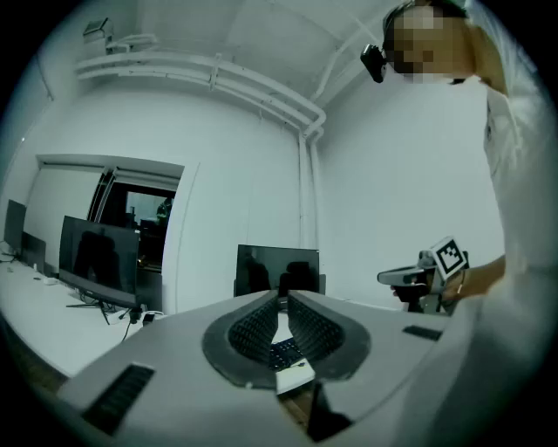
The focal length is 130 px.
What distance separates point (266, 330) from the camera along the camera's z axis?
0.271 feet

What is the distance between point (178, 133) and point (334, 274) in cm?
201.8

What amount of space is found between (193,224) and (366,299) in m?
1.494

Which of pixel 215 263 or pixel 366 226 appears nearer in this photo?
pixel 215 263

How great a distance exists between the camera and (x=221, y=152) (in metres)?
1.035

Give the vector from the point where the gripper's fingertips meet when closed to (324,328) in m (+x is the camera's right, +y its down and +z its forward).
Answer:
(0.017, 0.005, -0.050)

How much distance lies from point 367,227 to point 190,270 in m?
1.443

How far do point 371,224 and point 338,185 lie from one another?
0.595m

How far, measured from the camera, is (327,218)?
141.7 centimetres

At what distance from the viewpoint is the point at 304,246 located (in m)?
1.165

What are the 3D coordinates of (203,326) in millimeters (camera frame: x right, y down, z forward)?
(-38, 51, 50)

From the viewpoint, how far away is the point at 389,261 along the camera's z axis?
847mm

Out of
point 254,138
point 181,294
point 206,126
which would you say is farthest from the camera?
point 254,138

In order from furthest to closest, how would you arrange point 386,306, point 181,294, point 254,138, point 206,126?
point 254,138, point 206,126, point 386,306, point 181,294

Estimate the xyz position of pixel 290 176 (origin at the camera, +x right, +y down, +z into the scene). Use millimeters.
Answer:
(119, -512, 1380)

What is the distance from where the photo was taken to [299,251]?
0.910m

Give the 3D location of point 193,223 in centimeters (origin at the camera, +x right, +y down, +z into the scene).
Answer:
(-59.6, 0.1, 81.6)

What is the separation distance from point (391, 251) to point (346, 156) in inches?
44.38

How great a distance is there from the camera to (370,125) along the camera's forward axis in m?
1.089

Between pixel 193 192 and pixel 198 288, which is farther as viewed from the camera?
pixel 193 192

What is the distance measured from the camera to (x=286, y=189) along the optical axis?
4.266 ft

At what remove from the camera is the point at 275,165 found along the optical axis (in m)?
1.304

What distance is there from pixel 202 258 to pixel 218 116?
4.642ft

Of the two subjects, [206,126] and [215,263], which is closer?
[215,263]

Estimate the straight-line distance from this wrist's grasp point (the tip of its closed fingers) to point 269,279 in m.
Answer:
0.727

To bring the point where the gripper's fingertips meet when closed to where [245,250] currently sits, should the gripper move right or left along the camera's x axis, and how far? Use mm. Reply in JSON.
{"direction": "left", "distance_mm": 210}

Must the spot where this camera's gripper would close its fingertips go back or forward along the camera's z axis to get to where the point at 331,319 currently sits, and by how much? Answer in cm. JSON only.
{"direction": "back", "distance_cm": 5.2}
